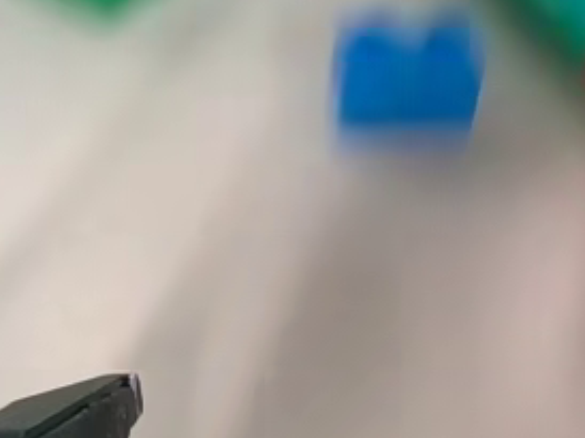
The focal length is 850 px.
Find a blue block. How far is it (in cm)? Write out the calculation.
Pixel: (410, 71)
Edge pixels: (331, 72), (481, 72)
Span in the image = 481 - 331 = 150 px
True span ≈ 3.5 cm
Depth = focal length × true span / span in the image = 850 × 3.5 / 150 = 19.8 cm
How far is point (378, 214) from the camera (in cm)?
19.8
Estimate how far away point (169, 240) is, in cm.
18.8
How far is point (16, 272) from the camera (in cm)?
17.9
